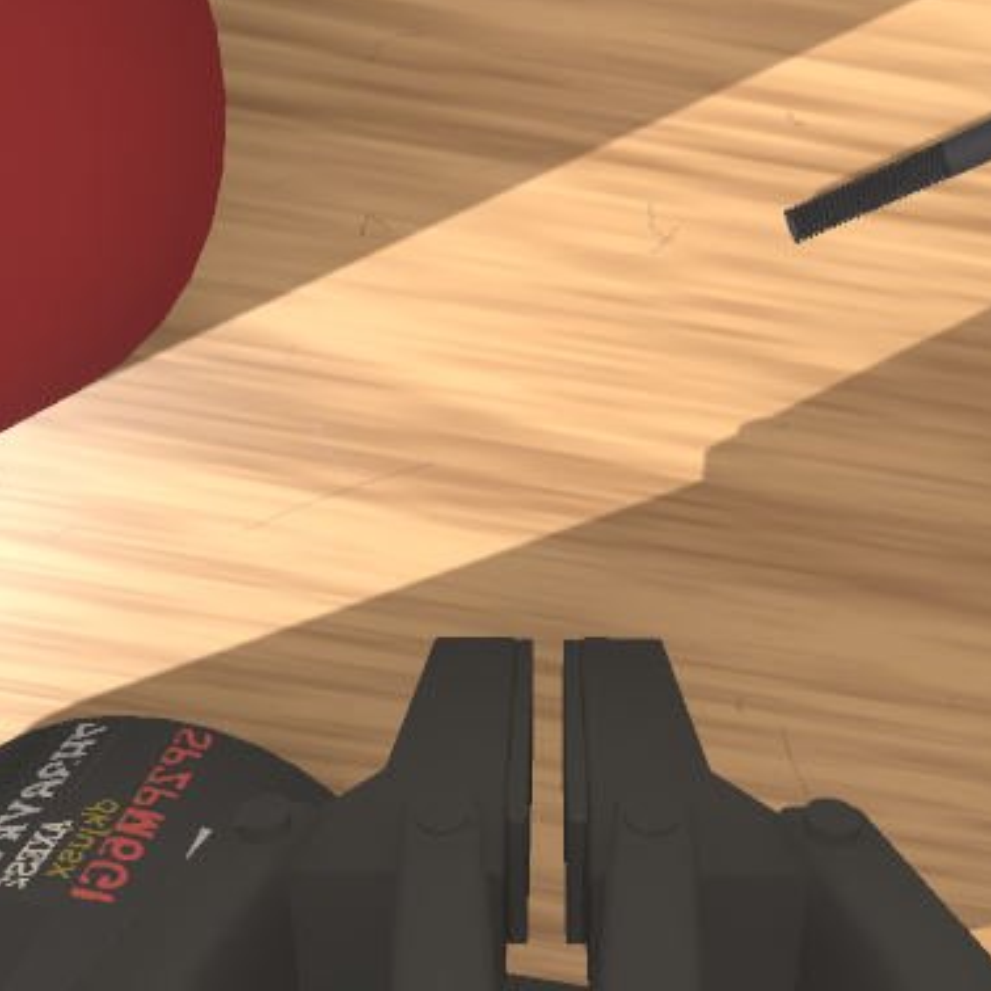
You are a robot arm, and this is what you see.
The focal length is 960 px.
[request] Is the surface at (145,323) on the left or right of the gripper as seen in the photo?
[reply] left
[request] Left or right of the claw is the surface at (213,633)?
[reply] left
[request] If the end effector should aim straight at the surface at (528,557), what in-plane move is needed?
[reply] left: 0.3 cm; up: 1.3 cm
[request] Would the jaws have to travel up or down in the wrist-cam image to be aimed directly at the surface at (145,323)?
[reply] up
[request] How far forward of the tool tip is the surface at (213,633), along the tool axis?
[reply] ~1.3 cm
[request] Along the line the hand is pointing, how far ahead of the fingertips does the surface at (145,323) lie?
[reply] ~0.6 cm
